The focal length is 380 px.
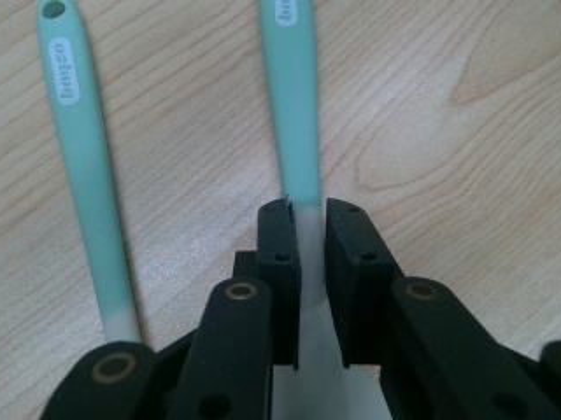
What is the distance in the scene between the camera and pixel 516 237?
0.116 m

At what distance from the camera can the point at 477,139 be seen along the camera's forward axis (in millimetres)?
122

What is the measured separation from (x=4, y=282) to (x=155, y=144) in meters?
0.061

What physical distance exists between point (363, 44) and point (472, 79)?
0.123 feet

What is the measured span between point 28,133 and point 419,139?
0.126 m

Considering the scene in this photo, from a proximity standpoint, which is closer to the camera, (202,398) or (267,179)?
(202,398)

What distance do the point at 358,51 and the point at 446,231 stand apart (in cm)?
6.6

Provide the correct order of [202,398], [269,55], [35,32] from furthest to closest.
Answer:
[35,32] > [269,55] > [202,398]

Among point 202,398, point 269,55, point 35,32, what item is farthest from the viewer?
point 35,32

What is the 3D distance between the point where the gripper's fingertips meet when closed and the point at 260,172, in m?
0.023

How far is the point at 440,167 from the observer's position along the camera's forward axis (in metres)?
0.120

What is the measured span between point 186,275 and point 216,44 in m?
0.077

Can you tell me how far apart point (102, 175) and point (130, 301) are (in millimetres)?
38

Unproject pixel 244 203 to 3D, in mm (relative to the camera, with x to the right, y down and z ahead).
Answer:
(-11, -2, 116)

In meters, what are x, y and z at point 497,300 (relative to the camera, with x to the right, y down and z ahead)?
(0.063, 0.026, 0.112)

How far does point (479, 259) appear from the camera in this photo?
0.114m

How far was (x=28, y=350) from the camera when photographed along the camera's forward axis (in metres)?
0.106

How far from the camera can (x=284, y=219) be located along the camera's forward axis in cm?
8.9

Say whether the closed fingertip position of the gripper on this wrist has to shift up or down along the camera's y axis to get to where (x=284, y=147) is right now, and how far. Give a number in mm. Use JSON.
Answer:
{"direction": "up", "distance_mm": 25}

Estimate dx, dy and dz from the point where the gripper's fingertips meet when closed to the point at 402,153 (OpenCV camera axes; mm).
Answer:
(32, -25, 7)

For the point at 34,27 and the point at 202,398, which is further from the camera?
the point at 34,27

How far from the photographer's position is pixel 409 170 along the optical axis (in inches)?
4.71

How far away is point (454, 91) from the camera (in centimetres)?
12.6

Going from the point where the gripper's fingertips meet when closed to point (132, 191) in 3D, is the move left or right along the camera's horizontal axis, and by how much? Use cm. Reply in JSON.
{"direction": "left", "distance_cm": 5.2}

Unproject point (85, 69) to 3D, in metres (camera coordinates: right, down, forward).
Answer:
(-0.062, -0.045, 0.118)

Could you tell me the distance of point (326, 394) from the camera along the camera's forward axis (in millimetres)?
88
